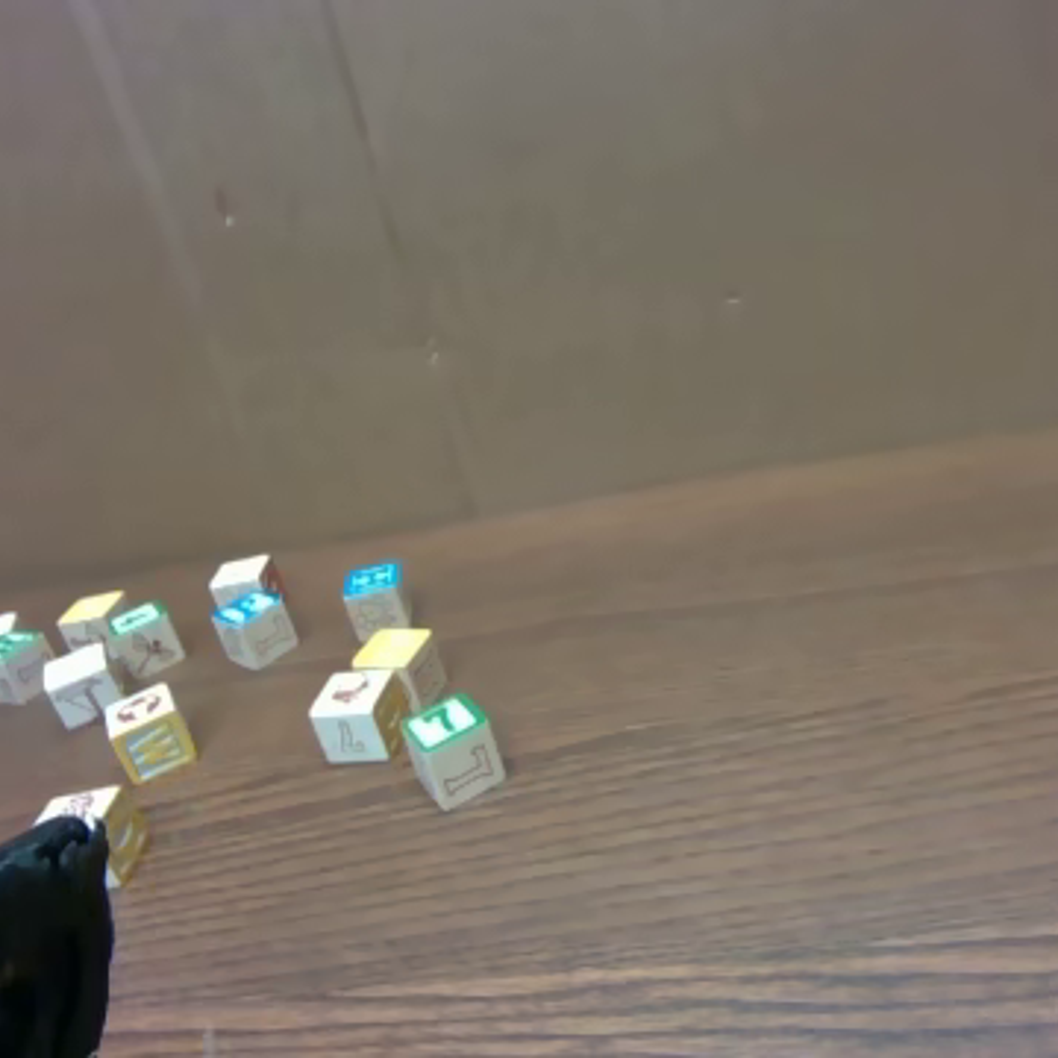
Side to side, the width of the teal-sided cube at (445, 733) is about 3.3 centimetres.
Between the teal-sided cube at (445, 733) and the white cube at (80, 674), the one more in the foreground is the teal-sided cube.
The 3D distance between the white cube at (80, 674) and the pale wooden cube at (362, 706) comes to 18.9 centimetres.
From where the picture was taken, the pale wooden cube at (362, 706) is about 41.5 centimetres away.
